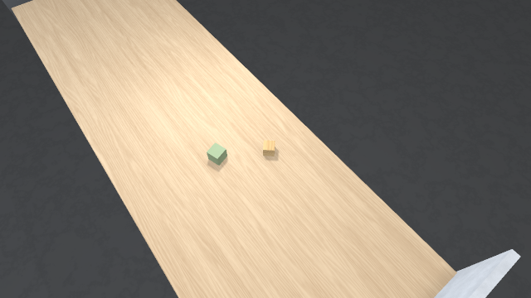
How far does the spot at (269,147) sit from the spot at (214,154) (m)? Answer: 0.177
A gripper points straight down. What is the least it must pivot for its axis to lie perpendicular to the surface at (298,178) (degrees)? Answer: 0
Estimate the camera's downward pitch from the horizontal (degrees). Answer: 58
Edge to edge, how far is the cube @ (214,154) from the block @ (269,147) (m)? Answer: 0.118
